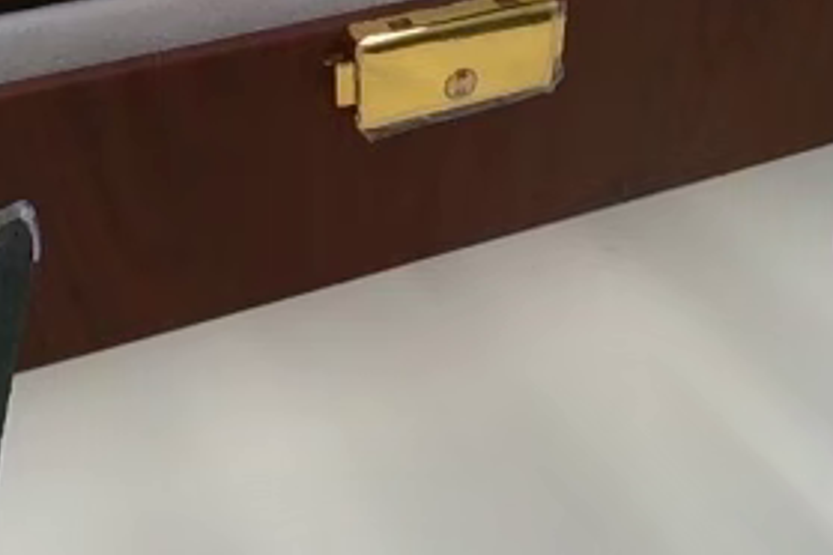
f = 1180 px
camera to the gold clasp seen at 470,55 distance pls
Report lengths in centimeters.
17 centimeters
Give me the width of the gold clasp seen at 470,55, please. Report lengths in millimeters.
16 millimeters
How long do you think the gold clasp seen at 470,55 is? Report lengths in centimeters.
4 centimeters
